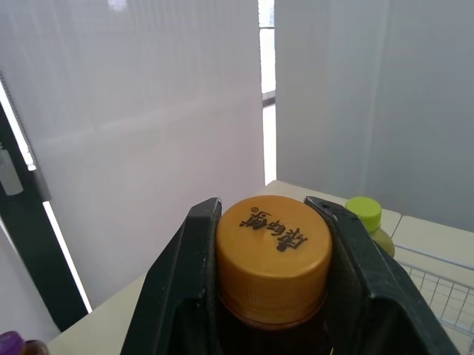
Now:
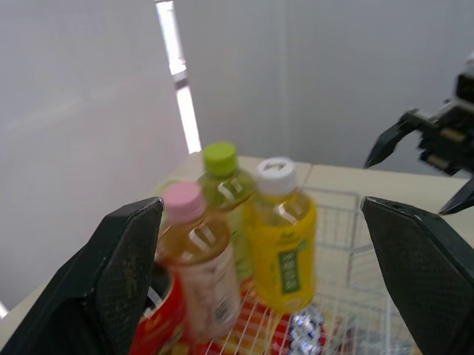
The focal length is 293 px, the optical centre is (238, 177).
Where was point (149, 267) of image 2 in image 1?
on the gripper
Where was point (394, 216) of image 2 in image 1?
on the gripper
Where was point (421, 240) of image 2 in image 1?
on the gripper
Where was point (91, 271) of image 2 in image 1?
on the gripper
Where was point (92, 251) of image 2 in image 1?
on the gripper
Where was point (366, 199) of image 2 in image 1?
on the gripper
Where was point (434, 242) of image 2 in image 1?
on the gripper
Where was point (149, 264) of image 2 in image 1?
on the gripper
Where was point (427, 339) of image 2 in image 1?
on the gripper
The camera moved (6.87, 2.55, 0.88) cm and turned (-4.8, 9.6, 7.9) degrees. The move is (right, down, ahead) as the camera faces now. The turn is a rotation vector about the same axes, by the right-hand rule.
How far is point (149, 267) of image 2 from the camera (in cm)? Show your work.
Same point in image 1: it moves with the camera, so can't triangulate
Depth by eye ≈ 8.5 cm
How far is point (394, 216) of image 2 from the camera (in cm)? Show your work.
Same point in image 1: it moves with the camera, so can't triangulate
Depth by eye ≈ 8.2 cm
